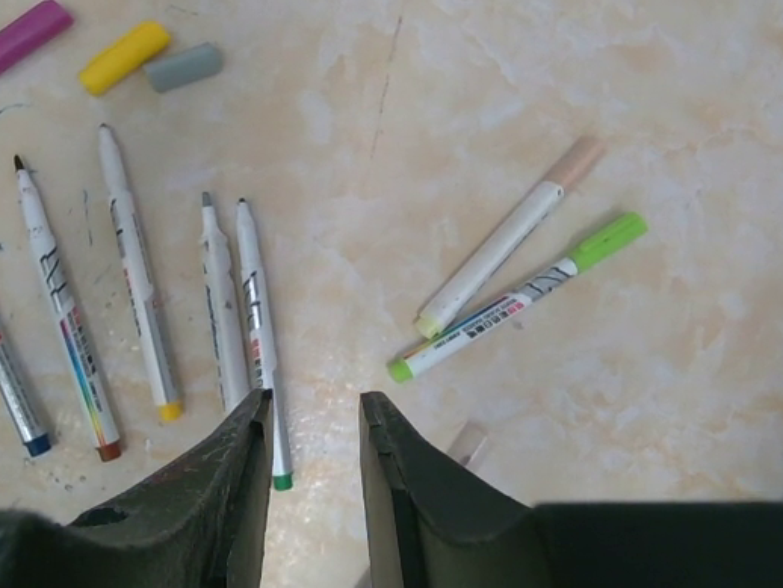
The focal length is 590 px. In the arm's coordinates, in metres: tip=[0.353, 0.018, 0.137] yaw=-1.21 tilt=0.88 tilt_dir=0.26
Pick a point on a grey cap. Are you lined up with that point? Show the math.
Grey cap: pixel (198, 64)
Spot straight below the gripper: (287, 363)
Gap right in the image ≈ -0.040 m
Gap up in the image ≈ 0.130 m
Image right, in the arm's axes = (cos(yaw), sin(yaw)) = (cos(-1.21), sin(-1.21)) = (0.353, -0.936)
Image up, in the arm's axes = (-sin(yaw), cos(yaw)) = (0.936, 0.353)
Move = gap right × image right + gap up × image up = -0.040 × (0.353, -0.936) + 0.130 × (0.936, 0.353) = (0.108, 0.083) m
Goal = tip + move = (0.353, 0.018) + (0.108, 0.083) = (0.461, 0.101) m
Length of the move = √(0.108² + 0.083²) = 0.136 m
Lined up (within 0.02 m)? 0.136 ≥ 0.02, so no
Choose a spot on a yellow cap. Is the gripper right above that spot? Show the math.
Yellow cap: pixel (147, 38)
Spot straight below the gripper: (287, 363)
Gap right in the image ≈ -0.061 m
Gap up in the image ≈ 0.138 m
Image right, in the arm's axes = (cos(yaw), sin(yaw)) = (cos(-1.21), sin(-1.21)) = (0.353, -0.936)
Image up, in the arm's axes = (-sin(yaw), cos(yaw)) = (0.936, 0.353)
Move = gap right × image right + gap up × image up = -0.061 × (0.353, -0.936) + 0.138 × (0.936, 0.353) = (0.108, 0.106) m
Goal = tip + move = (0.353, 0.018) + (0.108, 0.106) = (0.461, 0.124) m
Length of the move = √(0.108² + 0.106²) = 0.151 m
Lined up (within 0.02 m)? 0.151 ≥ 0.02, so no
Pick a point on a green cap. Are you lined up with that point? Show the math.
Green cap: pixel (628, 227)
Spot straight below the gripper: (287, 363)
Gap right in the image ≈ 0.160 m
Gap up in the image ≈ 0.066 m
Image right, in the arm's axes = (cos(yaw), sin(yaw)) = (cos(-1.21), sin(-1.21)) = (0.353, -0.936)
Image up, in the arm's axes = (-sin(yaw), cos(yaw)) = (0.936, 0.353)
Move = gap right × image right + gap up × image up = 0.160 × (0.353, -0.936) + 0.066 × (0.936, 0.353) = (0.118, -0.126) m
Goal = tip + move = (0.353, 0.018) + (0.118, -0.126) = (0.471, -0.108) m
Length of the move = √(0.118² + (-0.126)²) = 0.173 m
Lined up (within 0.02 m)? 0.173 ≥ 0.02, so no
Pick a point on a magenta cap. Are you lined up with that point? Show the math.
Magenta cap: pixel (20, 38)
Spot straight below the gripper: (287, 363)
Gap right in the image ≈ -0.112 m
Gap up in the image ≈ 0.135 m
Image right, in the arm's axes = (cos(yaw), sin(yaw)) = (cos(-1.21), sin(-1.21)) = (0.353, -0.936)
Image up, in the arm's axes = (-sin(yaw), cos(yaw)) = (0.936, 0.353)
Move = gap right × image right + gap up × image up = -0.112 × (0.353, -0.936) + 0.135 × (0.936, 0.353) = (0.087, 0.152) m
Goal = tip + move = (0.353, 0.018) + (0.087, 0.152) = (0.440, 0.170) m
Length of the move = √(0.087² + 0.152²) = 0.175 m
Lined up (within 0.02 m)? 0.175 ≥ 0.02, so no
